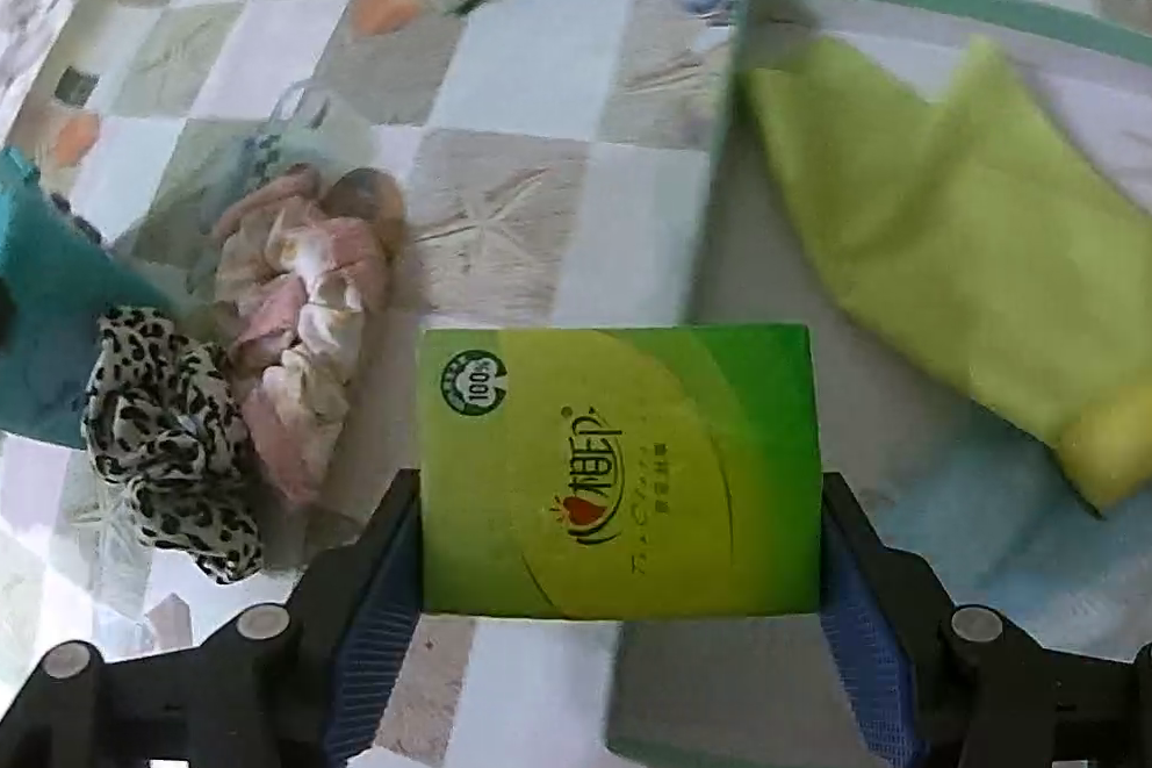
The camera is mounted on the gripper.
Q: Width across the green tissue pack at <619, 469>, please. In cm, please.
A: It's about 6 cm across.
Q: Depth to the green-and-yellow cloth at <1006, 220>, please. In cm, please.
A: About 17 cm from the camera.
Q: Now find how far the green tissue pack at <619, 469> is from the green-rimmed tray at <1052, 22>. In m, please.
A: About 0.21 m apart.
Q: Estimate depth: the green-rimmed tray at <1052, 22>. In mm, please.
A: Roughly 192 mm.
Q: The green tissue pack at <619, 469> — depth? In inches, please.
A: The green tissue pack at <619, 469> sits about 4 in away.
